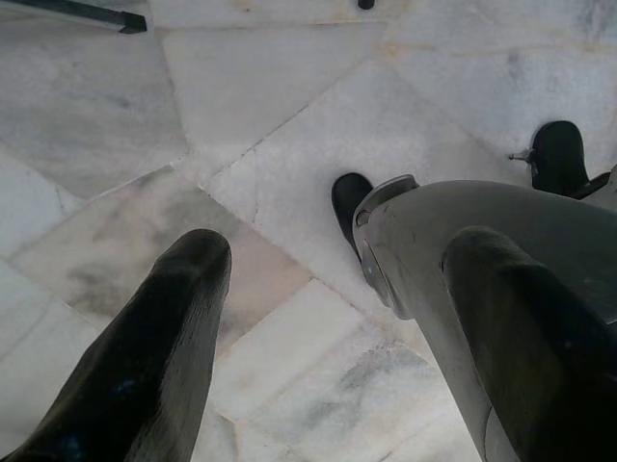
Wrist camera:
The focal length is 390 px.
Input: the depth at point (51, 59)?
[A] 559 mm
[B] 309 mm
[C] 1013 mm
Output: A
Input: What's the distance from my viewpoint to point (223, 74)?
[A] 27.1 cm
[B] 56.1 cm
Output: B
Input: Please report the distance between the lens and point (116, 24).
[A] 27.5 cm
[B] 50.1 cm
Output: B
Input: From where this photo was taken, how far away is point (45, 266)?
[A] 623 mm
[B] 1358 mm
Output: A
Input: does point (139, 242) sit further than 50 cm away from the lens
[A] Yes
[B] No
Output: A
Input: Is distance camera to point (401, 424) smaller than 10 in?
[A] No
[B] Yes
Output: A
